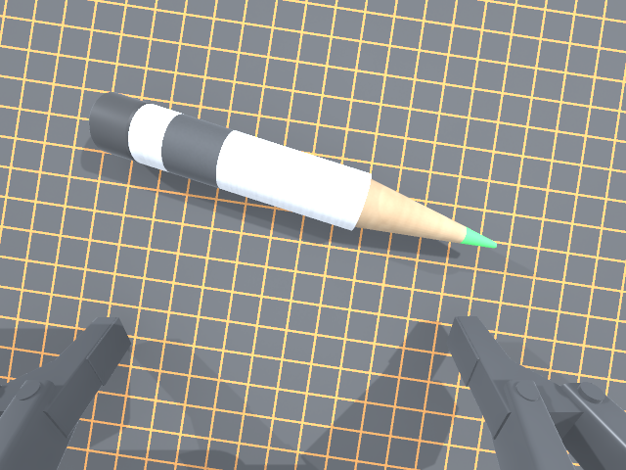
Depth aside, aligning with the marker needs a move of 0.2 in to the left and 1.9 in up.
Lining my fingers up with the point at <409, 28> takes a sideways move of 1.7 in to the right.
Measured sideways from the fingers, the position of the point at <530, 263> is 3.3 in to the right.
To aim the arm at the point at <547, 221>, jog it 3.6 in to the right and 1.1 in up.
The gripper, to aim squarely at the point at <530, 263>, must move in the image up.
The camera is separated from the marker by 3.4 in.
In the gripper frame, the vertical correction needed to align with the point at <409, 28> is 3.4 in up.
